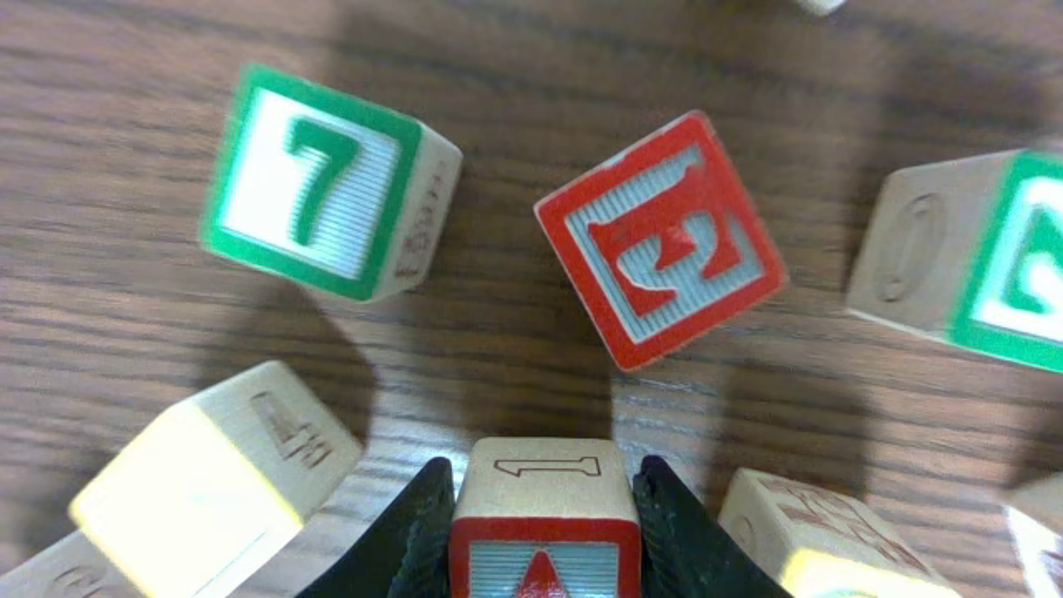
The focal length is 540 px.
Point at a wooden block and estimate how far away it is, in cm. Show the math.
Pixel: (543, 532)
Endpoints: (454, 518), (636, 518)
Size in pixels = 636 - 454 = 182 px
Real size ≈ 2.7 cm
Distance from the camera = focal length · real size / size in pixels = 540 · 2.7 / 182 = 8.0 cm
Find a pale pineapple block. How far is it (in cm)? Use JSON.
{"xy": [68, 572], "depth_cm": 11.5}
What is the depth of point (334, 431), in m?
0.116
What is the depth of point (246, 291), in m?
0.118
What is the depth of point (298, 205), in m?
0.083
